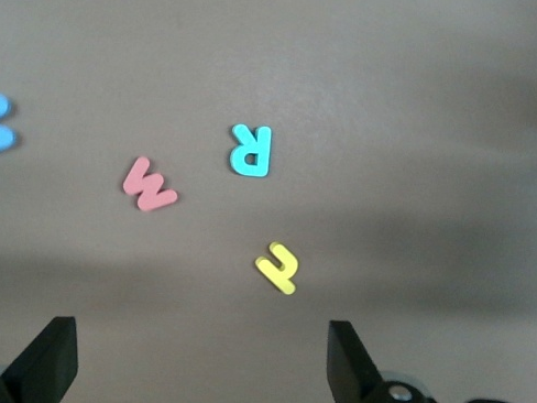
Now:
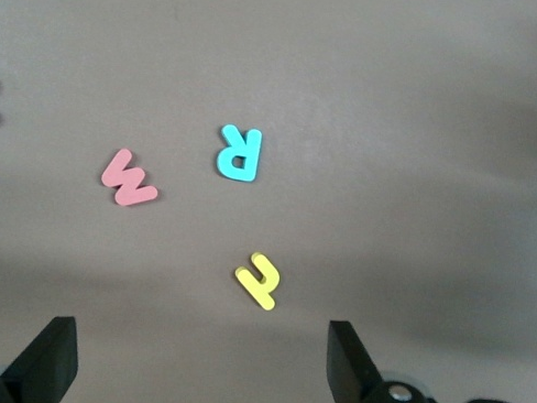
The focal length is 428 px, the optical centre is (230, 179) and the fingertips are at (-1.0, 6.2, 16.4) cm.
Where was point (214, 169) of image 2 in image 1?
[228, 167]
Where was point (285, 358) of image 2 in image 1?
[307, 337]
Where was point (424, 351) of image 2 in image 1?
[435, 320]
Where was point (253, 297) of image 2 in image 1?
[274, 283]
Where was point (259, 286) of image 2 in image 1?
[278, 273]
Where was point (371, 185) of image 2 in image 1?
[378, 168]
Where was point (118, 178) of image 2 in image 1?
[138, 186]
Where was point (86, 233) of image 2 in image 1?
[113, 239]
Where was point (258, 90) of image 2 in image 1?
[264, 87]
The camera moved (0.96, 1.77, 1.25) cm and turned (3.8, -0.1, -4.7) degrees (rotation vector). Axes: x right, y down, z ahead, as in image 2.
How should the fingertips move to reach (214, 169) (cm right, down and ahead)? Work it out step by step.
In image 1: (228, 167)
Lens distortion: small
Without the rotation = (228, 167) rotated by (-3.8, 0.1, 4.7) degrees = (229, 195)
Disparity in y = 195 - 169 = 26 px
Pixels from centre = 195 - 179 = 16 px
Depth = (focal length × move down - pixels from centre × move ahead) / disparity = (428 × 1.77 - 16 × 1.25) / 26 = (757.56 - 20) / 26 = 737.56 / 26 = 28.4 cm
Right of the camera = (x - centre x) × depth / focal length = (214 - 230) × 28.4 / 428 = -1.1 cm
Down from the camera = (y - centre y) × depth / focal length = (169 - 179) × 28.4 / 428 = -0.7 cm
From the fingertips = (right, down, depth) - fingertips = (-1.1, -0.7, 28.4) - (-1.0, 6.2, 16.4) = (-0.1, -6.9, 12.0) cm
Is that point where the fingertips would close? no
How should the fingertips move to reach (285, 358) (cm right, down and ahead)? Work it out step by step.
In image 1: (307, 337)
Lens distortion: small
Without the rotation = (307, 337) rotated by (-3.8, 0.1, 4.7) degrees = (295, 376)
Disparity in y = 376 - 358 = 18 px
Pixels from centre = 376 - 179 = 197 px
Depth = (focal length × move down - pixels from centre × move ahead) / disparity = (428 × 1.77 - 197 × 1.25) / 18 = (757.56 - 246.25) / 18 = 511.31 / 18 = 28.4 cm
Right of the camera = (x - centre x) × depth / focal length = (285 - 230) × 28.4 / 428 = 3.6 cm
Down from the camera = (y - centre y) × depth / focal length = (358 - 179) × 28.4 / 428 = 11.9 cm
From the fingertips = (right, down, depth) - fingertips = (3.6, 11.9, 28.4) - (-1.0, 6.2, 16.4) = (4.6, 5.7, 12.0) cm
Is that point where the fingertips would close? no
